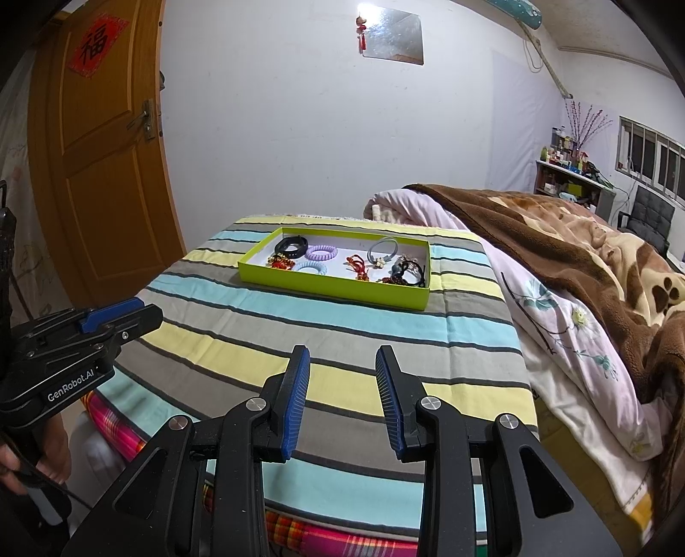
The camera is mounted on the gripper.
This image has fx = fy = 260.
The spot at pixel <277, 495> and the lime green tray seen at <329, 288> differ in depth, and the closer of them is the spot at pixel <277, 495>.
The spot at pixel <139, 263> has a depth from the camera of 103.8 centimetres.
The spot at pixel <338, 165> sits 136.0 centimetres from the camera.
Measured in 3D, the distance from the lime green tray seen at <329, 288> to the spot at pixel <338, 165> is 122.3 centimetres.
The depth at the spot at pixel <274, 287> is 37.7 centimetres.
Looking through the camera, the spot at pixel <192, 398> is about 21.6 centimetres away.
The camera is separated from the spot at pixel <313, 478> by 16.1 centimetres.
From the spot at pixel <192, 398> to the spot at pixel <274, 287> it is 20.2 centimetres.
